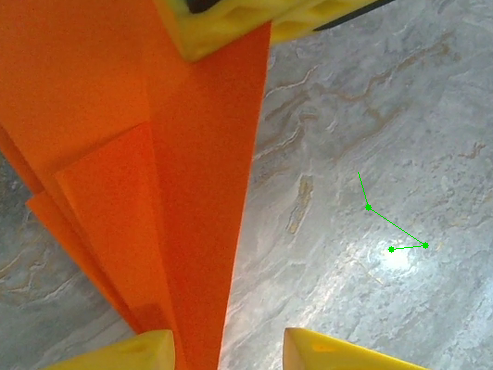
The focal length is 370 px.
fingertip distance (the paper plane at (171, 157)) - 6.2 cm
